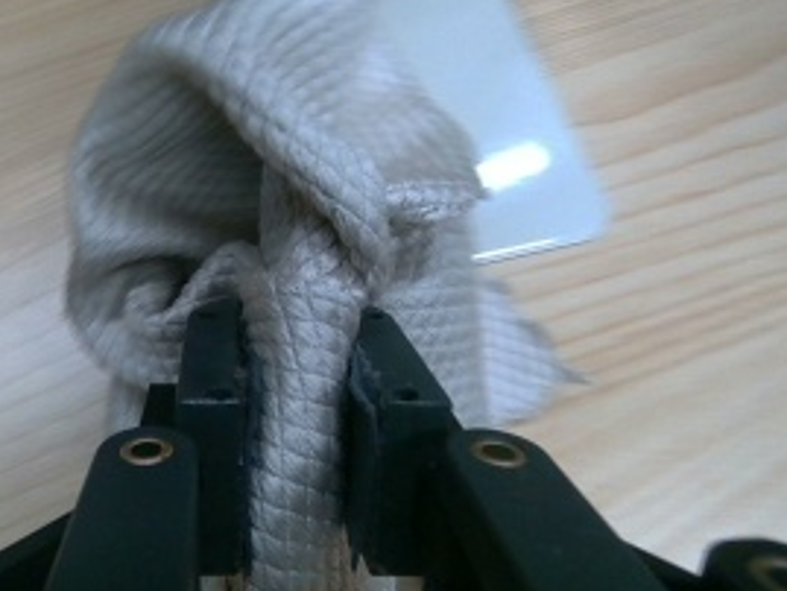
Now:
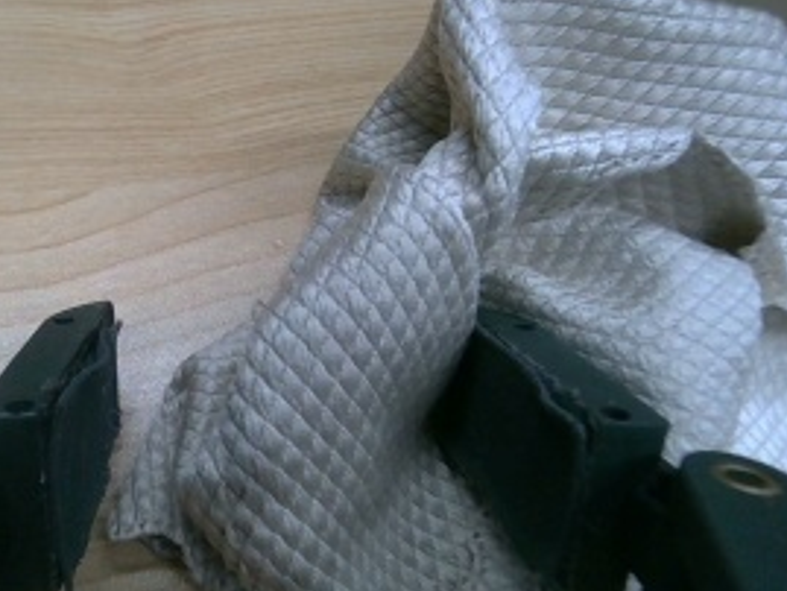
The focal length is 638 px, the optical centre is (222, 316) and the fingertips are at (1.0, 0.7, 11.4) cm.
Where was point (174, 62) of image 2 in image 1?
out of view
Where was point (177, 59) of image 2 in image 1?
out of view
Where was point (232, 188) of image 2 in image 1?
[24, 264]
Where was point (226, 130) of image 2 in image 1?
[18, 200]
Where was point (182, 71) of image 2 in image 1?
out of view
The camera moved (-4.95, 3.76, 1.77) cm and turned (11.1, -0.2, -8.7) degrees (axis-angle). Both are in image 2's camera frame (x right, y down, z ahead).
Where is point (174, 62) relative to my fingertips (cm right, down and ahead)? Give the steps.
Same point in image 1: out of view, so can't triangulate
Estimated depth ≈ 15.8 cm
Right of the camera = (x − centre x) × depth / focal length = (174 − 222) × 15.8 / 638 = -1.2 cm
Down from the camera = (y − centre y) × depth / focal length = (62 − 316) × 15.8 / 638 = -6.3 cm
From the fingertips = (right, down, depth) − fingertips = (-1.2, -6.3, 15.8) − (1.0, 0.7, 11.4) = (-2.2, -7.0, 4.4) cm
Between the fingers? no
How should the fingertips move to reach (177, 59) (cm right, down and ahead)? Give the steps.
Same point in image 1: out of view, so can't triangulate
Estimated depth ≈ 15.9 cm
Right of the camera = (x − centre x) × depth / focal length = (177 − 222) × 15.9 / 638 = -1.1 cm
Down from the camera = (y − centre y) × depth / focal length = (59 − 316) × 15.9 / 638 = -6.4 cm
From the fingertips = (right, down, depth) − fingertips = (-1.1, -6.4, 15.9) − (1.0, 0.7, 11.4) = (-2.1, -7.1, 4.5) cm
Between the fingers? no
